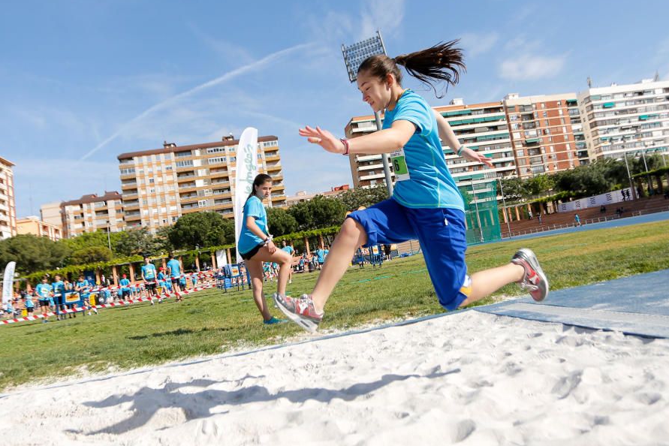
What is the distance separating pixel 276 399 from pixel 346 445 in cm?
93

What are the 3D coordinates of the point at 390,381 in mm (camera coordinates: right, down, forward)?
(324, 904, 2736)

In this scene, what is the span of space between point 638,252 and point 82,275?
176 ft

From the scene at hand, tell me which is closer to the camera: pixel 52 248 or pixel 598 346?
pixel 598 346

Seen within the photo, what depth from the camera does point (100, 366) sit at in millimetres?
4683

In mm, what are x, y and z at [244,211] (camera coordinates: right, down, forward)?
(-1074, -141, 5748)

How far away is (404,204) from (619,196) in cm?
7079

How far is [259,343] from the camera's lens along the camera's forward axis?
485 cm

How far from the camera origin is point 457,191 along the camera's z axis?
3.00 m

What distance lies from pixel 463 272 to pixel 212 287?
26093 mm

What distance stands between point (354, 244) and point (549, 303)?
2.59 m

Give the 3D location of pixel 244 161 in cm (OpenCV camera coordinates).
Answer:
(-257, -178, 1374)

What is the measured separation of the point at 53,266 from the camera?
66612mm

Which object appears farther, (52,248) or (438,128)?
(52,248)

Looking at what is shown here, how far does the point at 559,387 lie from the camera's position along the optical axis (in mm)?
2232

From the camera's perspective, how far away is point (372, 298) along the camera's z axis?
7546 millimetres

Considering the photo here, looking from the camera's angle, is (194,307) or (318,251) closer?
(194,307)

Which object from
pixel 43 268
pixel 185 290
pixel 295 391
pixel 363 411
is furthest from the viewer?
pixel 43 268

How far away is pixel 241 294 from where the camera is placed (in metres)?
15.2

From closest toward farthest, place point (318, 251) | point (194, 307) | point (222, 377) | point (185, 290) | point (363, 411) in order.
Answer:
1. point (363, 411)
2. point (222, 377)
3. point (194, 307)
4. point (185, 290)
5. point (318, 251)

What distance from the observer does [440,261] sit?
2826 millimetres

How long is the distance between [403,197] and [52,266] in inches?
2941

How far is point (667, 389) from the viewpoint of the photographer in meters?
1.96
